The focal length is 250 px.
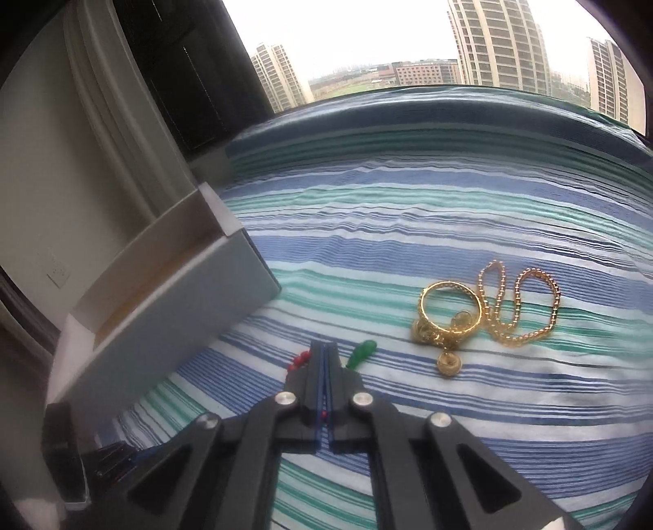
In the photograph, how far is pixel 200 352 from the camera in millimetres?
282

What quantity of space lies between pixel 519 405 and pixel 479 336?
7.8 cm

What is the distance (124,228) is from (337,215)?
0.974 meters

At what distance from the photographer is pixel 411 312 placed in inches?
9.29

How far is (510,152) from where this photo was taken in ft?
1.153

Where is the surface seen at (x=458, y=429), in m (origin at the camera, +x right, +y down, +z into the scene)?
(0.041, 0.045, 0.058)

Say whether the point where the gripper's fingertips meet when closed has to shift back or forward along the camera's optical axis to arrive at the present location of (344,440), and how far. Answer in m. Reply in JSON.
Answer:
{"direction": "back", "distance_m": 0.066}

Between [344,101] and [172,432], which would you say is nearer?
[172,432]

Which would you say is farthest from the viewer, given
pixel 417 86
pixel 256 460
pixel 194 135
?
pixel 194 135

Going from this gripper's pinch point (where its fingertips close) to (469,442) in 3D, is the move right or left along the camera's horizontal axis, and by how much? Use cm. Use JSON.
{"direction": "right", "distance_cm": 4.1}

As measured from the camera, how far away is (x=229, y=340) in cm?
28.1

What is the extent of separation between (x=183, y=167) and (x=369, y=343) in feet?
2.632

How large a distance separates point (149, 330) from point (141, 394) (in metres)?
0.124

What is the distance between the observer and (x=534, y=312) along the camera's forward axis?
18.1cm

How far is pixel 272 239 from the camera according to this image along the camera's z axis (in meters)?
0.398

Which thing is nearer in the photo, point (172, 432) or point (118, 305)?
point (172, 432)

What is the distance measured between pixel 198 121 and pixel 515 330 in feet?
3.594

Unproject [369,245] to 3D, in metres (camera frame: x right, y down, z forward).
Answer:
(0.060, -0.045, 0.320)

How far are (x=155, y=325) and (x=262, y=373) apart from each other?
133mm

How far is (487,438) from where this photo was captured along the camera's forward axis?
5.24 inches

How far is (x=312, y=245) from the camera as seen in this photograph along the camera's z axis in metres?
0.356

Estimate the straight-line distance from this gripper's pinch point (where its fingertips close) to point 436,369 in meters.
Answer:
0.121

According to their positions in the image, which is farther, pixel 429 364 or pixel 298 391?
pixel 429 364

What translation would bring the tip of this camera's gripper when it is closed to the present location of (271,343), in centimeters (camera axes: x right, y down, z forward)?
(-5.8, 3.2, 13.4)

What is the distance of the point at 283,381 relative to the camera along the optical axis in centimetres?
22.9

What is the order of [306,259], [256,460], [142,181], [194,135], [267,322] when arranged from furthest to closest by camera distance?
[194,135]
[142,181]
[306,259]
[267,322]
[256,460]

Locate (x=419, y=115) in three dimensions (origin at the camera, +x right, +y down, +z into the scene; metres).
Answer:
(0.197, -0.338, 0.407)
